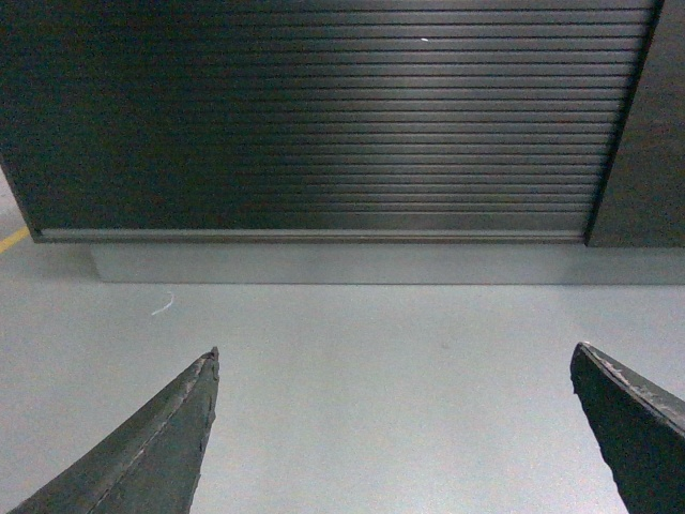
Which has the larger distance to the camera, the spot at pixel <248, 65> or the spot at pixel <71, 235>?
spot at pixel <71, 235>
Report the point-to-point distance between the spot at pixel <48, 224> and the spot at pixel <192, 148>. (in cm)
43.4
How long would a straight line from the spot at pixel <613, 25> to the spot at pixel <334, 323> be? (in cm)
82.6
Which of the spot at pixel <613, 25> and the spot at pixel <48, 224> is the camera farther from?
spot at pixel <48, 224>
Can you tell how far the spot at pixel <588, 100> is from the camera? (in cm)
85.8
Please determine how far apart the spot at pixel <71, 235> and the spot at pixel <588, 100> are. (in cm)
120.4
